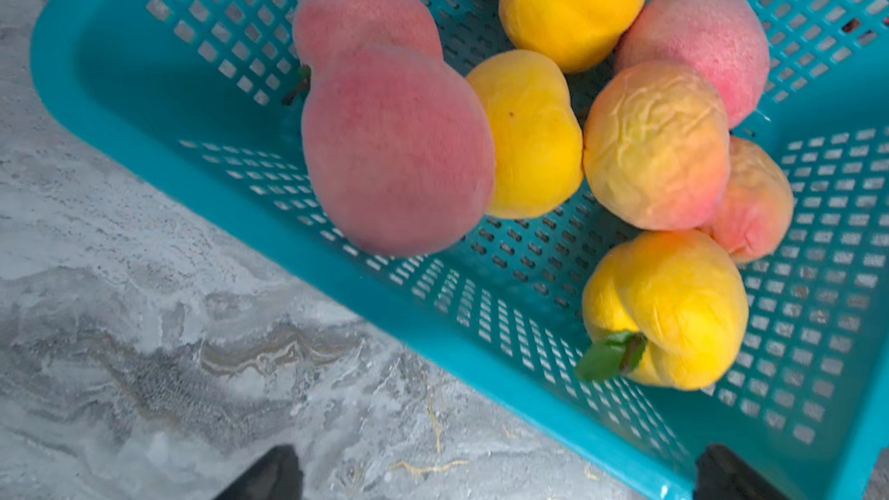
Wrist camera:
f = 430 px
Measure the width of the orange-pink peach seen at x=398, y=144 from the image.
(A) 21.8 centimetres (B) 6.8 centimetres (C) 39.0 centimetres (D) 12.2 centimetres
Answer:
(B)
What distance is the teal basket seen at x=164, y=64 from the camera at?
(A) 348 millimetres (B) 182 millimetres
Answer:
(B)
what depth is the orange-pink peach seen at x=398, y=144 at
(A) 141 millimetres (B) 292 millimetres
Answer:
(A)
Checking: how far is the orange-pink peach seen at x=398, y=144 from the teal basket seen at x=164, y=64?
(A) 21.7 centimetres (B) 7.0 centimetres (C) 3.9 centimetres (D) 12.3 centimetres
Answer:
(D)
